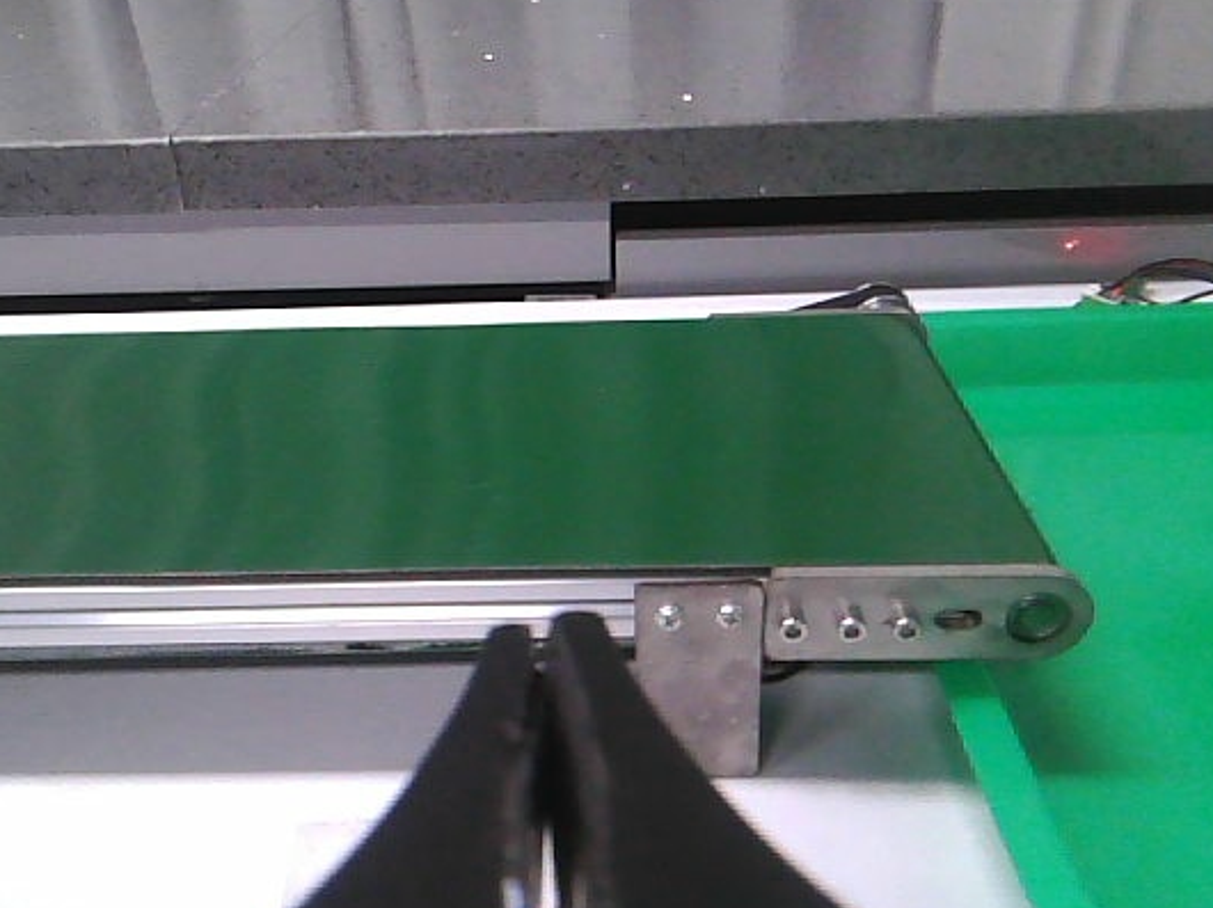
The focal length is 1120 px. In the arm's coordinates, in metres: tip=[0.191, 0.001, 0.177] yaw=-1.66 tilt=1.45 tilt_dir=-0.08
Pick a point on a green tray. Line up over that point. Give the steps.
Green tray: pixel (1138, 559)
Going straight down, the gripper lands: below the image
Offset right in the image: about 0.198 m
Offset up in the image: about 0.236 m
Image right, in the arm's axes = (cos(yaw), sin(yaw)) = (cos(-1.66), sin(-1.66)) = (-0.089, -0.996)
Image up, in the arm's axes = (-sin(yaw), cos(yaw)) = (0.996, -0.089)
Move = offset right * image right + offset up * image up = 0.198 * (-0.089, -0.996) + 0.236 * (0.996, -0.089) = (0.217, -0.218) m
Target = tip + move = (0.191, 0.001) + (0.217, -0.218) = (0.408, -0.217) m
Length of the move = sqrt(0.217^2 + (-0.218)^2) = 0.308 m
Already lined up (within 0.02 m)? 0.308 >= 0.02, so no
